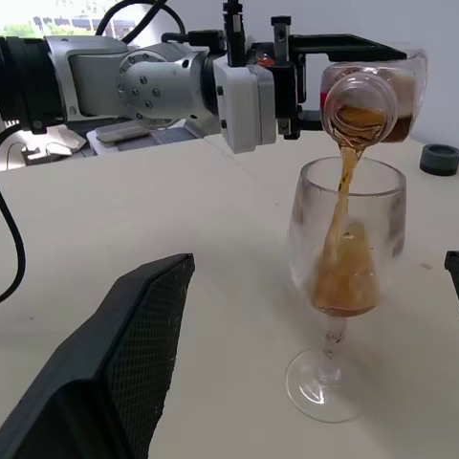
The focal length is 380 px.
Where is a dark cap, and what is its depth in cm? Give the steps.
Location: (441, 158)
Endpoints: (420, 156), (458, 163)
Size in pixels = sqrt((458 - 420)^2 + (163 - 156)^2) = 39 px
Real size: about 6.1 cm
Depth = focal length * real size / size in pixels = 380 * 6.1 / 39 = 59.4 cm
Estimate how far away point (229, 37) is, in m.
0.23
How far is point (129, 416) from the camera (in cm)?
6.4
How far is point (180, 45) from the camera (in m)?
0.28
